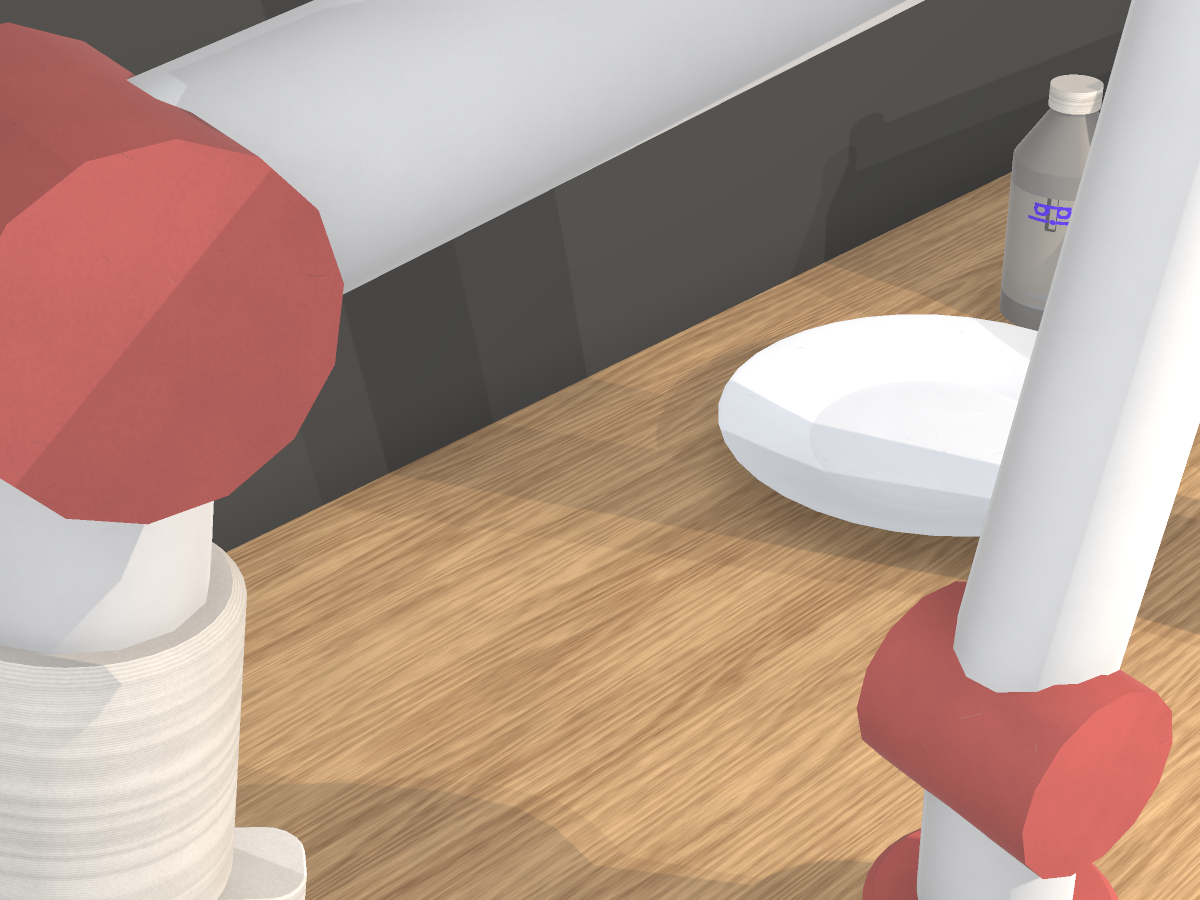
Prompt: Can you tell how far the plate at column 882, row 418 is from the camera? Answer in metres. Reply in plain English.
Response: Around 1.043 m.

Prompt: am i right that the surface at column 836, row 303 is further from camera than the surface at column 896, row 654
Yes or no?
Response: yes

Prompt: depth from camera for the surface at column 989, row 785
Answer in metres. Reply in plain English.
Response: It's about 0.607 m away.

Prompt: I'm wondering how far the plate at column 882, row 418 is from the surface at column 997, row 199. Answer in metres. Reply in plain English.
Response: Looks like 0.324 m.

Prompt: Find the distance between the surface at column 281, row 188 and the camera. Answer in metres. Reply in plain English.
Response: Looks like 0.329 m.

